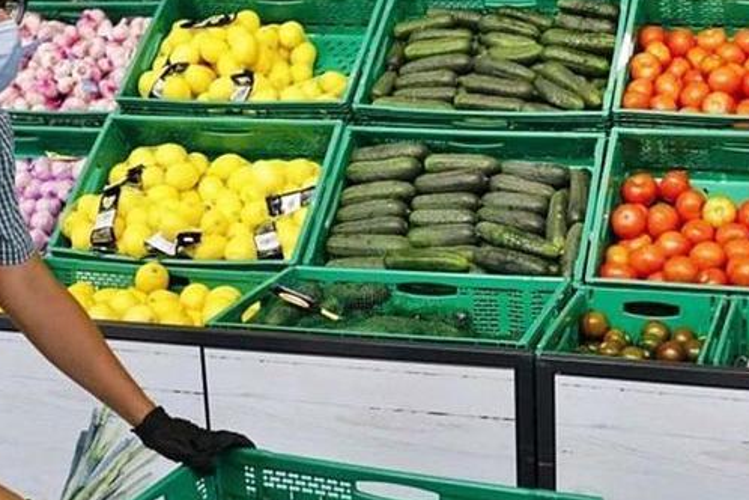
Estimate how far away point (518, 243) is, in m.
4.184
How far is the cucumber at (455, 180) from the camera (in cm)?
443.8
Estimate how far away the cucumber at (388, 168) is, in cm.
449.2
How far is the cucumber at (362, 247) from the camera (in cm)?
428.1
